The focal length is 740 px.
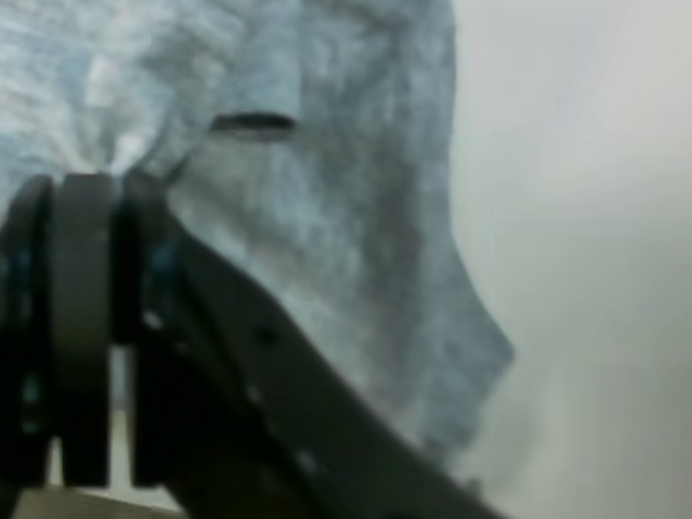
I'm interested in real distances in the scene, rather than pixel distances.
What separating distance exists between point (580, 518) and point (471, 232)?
0.093 meters

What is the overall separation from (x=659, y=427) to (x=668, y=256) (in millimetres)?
48

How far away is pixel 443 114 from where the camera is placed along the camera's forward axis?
0.561 ft

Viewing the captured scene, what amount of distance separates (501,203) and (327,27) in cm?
6.2

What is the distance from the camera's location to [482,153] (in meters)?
0.183

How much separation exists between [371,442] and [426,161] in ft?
0.350

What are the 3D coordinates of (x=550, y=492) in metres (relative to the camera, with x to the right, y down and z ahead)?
(0.053, 0.064, 0.220)

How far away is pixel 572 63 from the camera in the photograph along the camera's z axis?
182 mm

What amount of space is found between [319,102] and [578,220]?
0.073 metres

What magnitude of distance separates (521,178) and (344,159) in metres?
0.047

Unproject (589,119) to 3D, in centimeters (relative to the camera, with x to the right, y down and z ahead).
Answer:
(5.3, -3.2, 18.7)

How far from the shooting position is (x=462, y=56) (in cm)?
17.3

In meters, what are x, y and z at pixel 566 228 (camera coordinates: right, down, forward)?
(0.050, -0.007, 0.195)

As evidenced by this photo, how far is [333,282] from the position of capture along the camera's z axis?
17.0cm

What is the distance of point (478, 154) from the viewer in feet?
0.598

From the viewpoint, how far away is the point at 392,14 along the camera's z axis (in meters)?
0.157

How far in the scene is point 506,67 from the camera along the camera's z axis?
0.179 m

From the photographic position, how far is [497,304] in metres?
0.197
